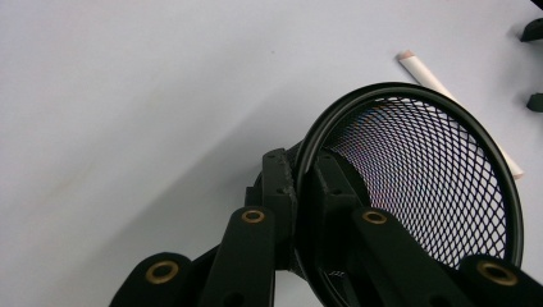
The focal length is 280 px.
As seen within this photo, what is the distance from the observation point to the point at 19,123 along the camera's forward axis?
17.7cm

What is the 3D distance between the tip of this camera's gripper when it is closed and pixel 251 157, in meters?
0.093

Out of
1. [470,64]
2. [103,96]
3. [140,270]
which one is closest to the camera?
[140,270]

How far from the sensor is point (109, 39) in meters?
0.203

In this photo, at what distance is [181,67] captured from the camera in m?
0.209

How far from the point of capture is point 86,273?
16.5cm

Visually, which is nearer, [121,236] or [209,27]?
[121,236]

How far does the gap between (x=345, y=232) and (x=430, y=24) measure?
0.282m

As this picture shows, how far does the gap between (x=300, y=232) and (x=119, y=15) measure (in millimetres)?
216

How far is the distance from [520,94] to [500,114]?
1.57 inches

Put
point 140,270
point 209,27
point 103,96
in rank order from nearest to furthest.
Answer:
1. point 140,270
2. point 103,96
3. point 209,27

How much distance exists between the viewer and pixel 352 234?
0.071 m

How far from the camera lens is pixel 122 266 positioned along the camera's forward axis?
0.170 m

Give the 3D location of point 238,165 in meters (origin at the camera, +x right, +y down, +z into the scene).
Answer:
(-0.024, 0.009, 0.200)

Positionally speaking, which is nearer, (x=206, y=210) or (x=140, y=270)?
(x=140, y=270)

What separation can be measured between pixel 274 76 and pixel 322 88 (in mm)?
41

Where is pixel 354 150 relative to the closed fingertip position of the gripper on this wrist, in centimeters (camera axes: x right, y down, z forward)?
(4.6, -1.0, 7.3)

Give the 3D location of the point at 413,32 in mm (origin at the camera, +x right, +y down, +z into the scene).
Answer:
(136, -117, 266)

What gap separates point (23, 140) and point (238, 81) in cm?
14.6

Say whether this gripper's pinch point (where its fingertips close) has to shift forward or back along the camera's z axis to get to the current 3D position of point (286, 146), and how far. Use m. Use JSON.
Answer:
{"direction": "forward", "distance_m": 0.097}

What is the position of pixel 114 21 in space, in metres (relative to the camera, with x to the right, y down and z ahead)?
(-0.118, -0.100, 0.207)

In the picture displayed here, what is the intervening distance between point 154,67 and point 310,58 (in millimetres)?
124

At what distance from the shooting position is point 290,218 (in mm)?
80

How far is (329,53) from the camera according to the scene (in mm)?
239

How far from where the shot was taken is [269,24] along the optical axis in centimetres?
23.4

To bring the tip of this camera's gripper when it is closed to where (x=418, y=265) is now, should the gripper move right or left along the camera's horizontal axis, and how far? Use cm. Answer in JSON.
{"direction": "right", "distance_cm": 1.9}

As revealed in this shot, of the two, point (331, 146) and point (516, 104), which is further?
point (516, 104)
